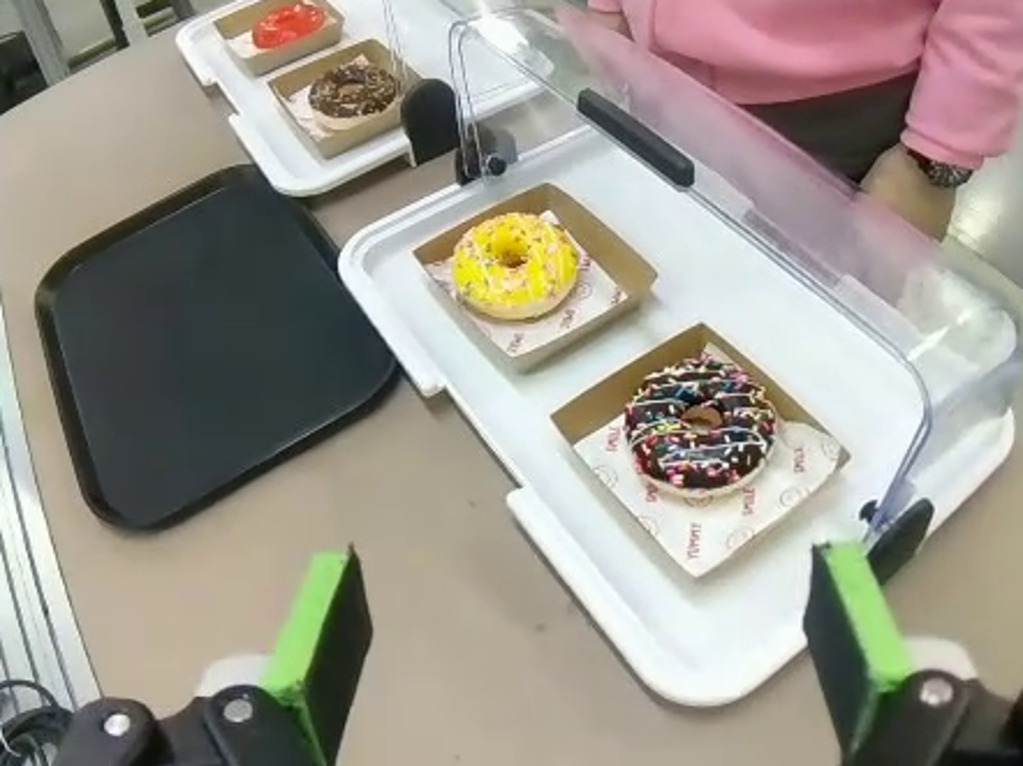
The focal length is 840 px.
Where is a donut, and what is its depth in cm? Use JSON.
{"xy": [700, 417], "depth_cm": 49.8}
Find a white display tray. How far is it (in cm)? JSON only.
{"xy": [700, 637], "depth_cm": 41.8}
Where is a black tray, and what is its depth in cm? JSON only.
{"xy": [211, 348], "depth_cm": 65.7}
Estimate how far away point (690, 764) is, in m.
0.38
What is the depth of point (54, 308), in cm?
72.8
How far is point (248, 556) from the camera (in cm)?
51.2
